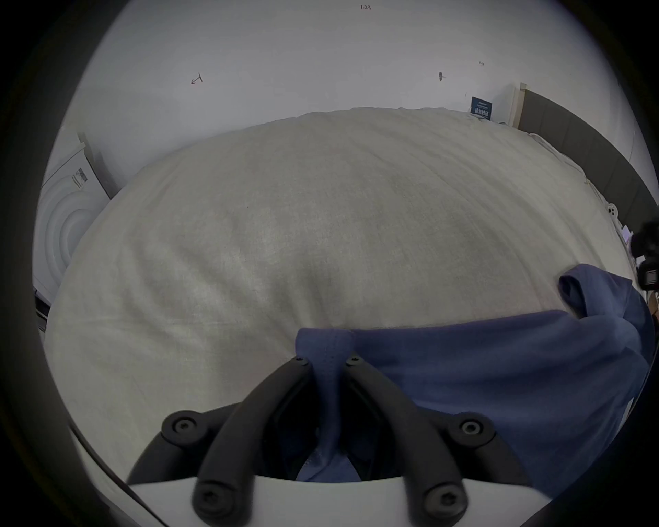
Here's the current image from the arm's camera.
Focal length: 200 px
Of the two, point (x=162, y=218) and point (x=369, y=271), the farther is point (x=162, y=218).
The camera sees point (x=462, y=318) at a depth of 10cm.
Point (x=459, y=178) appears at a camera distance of 19cm.
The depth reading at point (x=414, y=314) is 10cm.
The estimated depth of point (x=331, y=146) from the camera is 26cm.
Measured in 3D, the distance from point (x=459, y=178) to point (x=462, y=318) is 18cm.
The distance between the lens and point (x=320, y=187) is 19cm.
